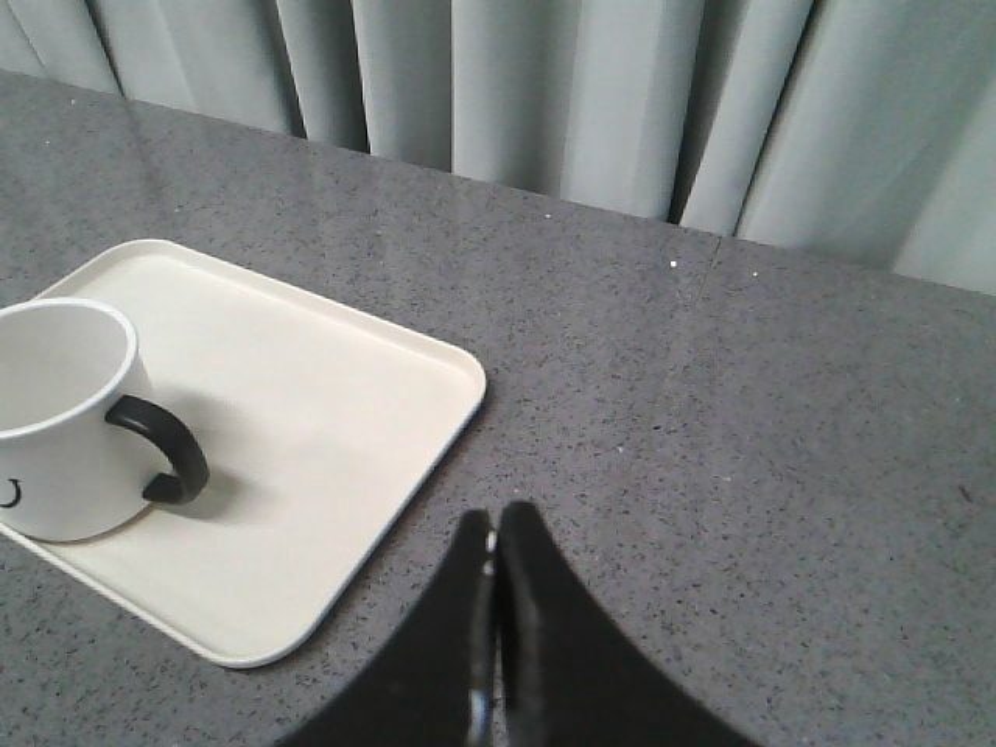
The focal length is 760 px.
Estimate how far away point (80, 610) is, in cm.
36.2
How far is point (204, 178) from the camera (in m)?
0.65
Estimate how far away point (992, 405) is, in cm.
46.2
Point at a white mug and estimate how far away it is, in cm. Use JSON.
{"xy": [78, 470], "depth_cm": 35.0}
